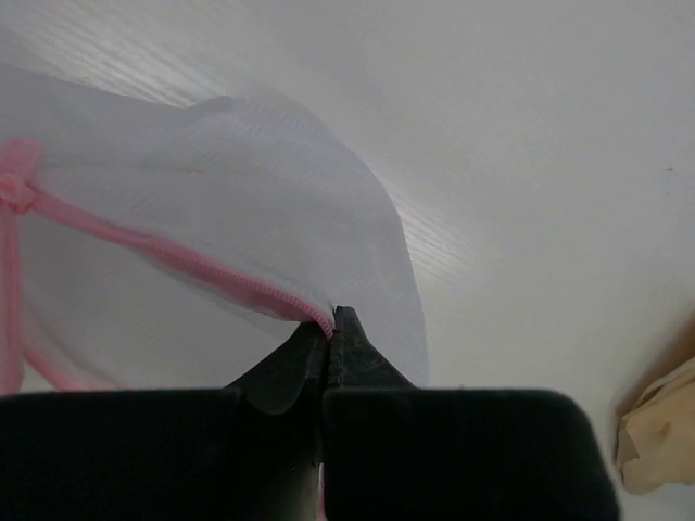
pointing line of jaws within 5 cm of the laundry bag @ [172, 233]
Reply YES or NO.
NO
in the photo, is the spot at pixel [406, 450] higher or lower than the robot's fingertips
Lower
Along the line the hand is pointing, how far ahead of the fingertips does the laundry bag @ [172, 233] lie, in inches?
~2.0 in
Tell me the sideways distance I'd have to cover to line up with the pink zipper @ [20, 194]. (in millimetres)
Left: 125 mm
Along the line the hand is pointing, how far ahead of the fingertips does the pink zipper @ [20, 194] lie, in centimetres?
~4.6 cm
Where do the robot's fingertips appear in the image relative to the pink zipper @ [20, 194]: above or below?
Below
